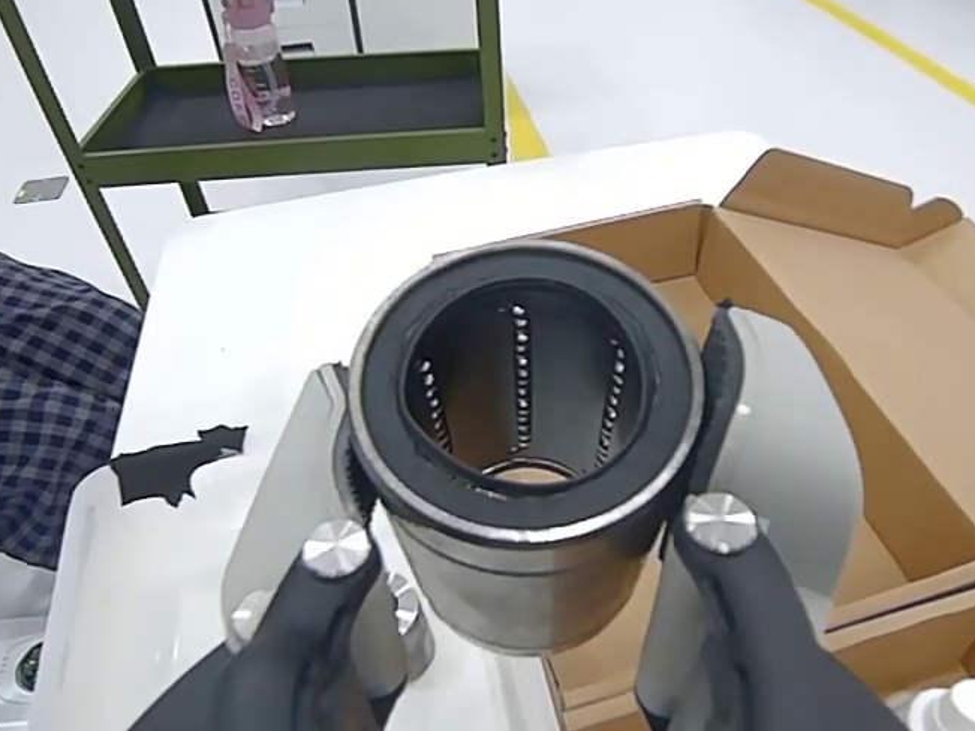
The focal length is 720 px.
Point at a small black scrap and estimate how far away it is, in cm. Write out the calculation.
Pixel: (181, 465)
Opposite edges: (118, 490), (240, 453)
Size in pixels = √((240 - 118)² + (490 - 453)²) = 127 px
Actual size ≈ 6.2 cm
Depth = focal length · actual size / size in pixels = 720 · 6.2 / 127 = 35.1 cm
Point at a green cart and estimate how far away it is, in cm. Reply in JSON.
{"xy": [183, 84], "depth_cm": 128.4}
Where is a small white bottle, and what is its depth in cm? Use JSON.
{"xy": [957, 712], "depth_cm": 20.6}
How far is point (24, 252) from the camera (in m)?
1.617
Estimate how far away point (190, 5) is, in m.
2.719
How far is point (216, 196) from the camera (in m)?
1.723
